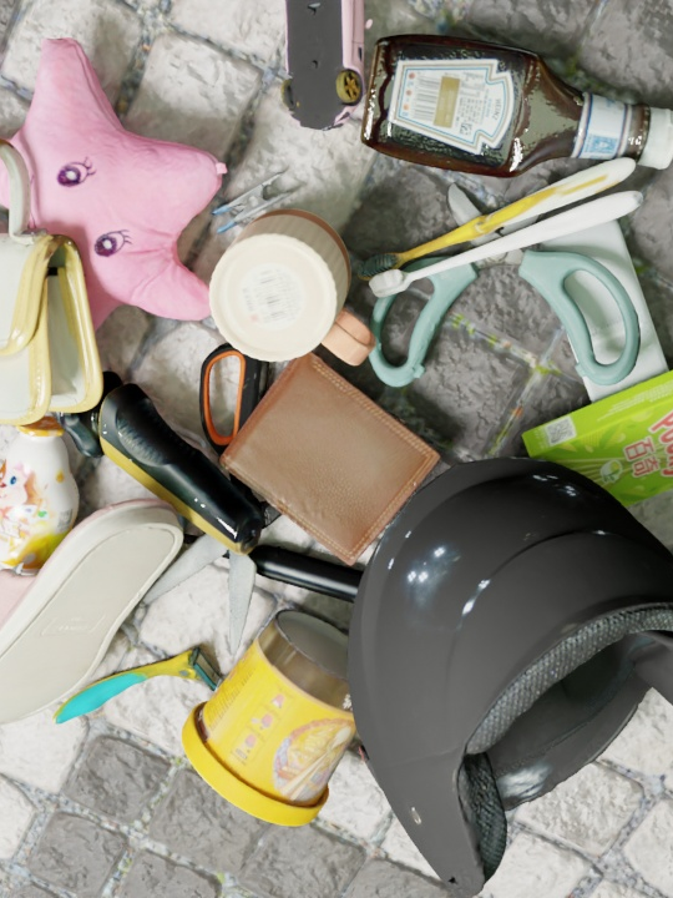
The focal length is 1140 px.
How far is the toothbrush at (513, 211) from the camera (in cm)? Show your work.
Edge pixels: (357, 275), (635, 164)
True size parallel to the image plane ≈ 19.1 cm
Size in the image = √((635 − 357)² + (275 − 164)²) = 299 px
Depth = focal length × true size / size in the image = 1140 × 19.1 / 299 = 72.8 cm
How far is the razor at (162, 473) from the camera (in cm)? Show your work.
Edge pixels: (97, 406), (250, 552)
True size parallel to the image plane ≈ 14.4 cm
Size in the image = √((250 − 97)² + (552 − 406)²) = 211 px
Depth = focal length × true size / size in the image = 1140 × 14.4 / 211 = 77.8 cm
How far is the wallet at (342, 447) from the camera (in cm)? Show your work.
Edge pixels: (258, 403), (397, 513)
True size parallel to the image plane ≈ 12.1 cm
Size in the image = √((397 − 258)² + (513 − 403)²) = 177 px
Depth = focal length × true size / size in the image = 1140 × 12.1 / 177 = 77.9 cm
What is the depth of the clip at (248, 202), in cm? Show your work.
Edge pixels: (215, 233), (292, 189)
True size parallel to the image plane ≈ 5.9 cm
Size in the image = √((292 − 215)² + (233 − 189)²) = 89 px
Depth = focal length × true size / size in the image = 1140 × 5.9 / 89 = 75.6 cm
